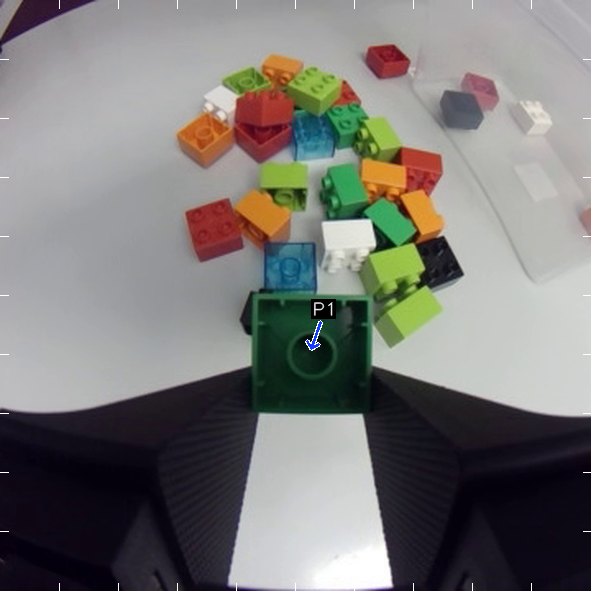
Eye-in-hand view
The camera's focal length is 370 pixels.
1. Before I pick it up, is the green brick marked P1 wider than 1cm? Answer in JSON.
{"answer": true}
